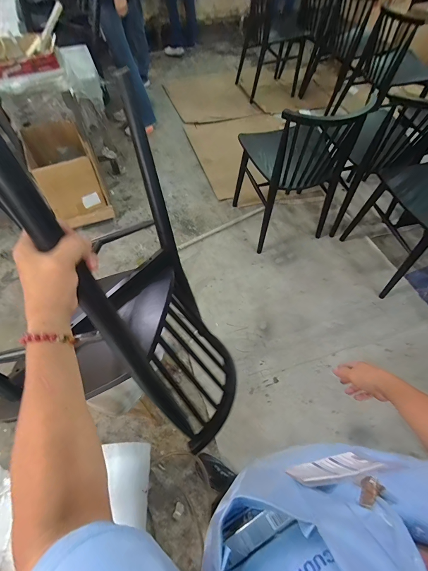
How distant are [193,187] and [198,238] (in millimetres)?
538

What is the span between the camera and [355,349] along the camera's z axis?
1446mm

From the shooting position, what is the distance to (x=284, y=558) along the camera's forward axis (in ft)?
0.679

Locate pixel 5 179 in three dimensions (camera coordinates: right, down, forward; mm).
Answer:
(-194, -99, 250)

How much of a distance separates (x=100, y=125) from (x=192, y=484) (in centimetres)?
205.5

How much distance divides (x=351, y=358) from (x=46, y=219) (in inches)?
58.11

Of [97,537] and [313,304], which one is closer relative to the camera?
[97,537]

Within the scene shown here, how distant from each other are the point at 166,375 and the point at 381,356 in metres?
1.288

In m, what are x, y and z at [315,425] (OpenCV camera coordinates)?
(0.451, 0.627, 1.257)

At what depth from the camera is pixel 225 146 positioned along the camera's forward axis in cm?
195.4

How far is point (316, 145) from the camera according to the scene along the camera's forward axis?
4.409 ft

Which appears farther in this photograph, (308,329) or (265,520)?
(308,329)

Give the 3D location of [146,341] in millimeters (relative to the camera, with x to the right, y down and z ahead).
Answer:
(-143, 118, 573)

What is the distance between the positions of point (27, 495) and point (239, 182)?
6.076ft

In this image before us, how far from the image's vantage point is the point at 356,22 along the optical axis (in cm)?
196.9

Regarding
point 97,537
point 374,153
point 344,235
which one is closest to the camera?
point 97,537

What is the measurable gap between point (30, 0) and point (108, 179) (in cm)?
120.0

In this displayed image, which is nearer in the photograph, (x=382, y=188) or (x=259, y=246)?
(x=382, y=188)

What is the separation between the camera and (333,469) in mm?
291

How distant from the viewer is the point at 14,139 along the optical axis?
142.6 cm

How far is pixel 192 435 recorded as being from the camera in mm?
709

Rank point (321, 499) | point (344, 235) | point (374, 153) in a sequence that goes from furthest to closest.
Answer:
point (344, 235) > point (374, 153) > point (321, 499)

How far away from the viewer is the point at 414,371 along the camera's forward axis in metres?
1.407
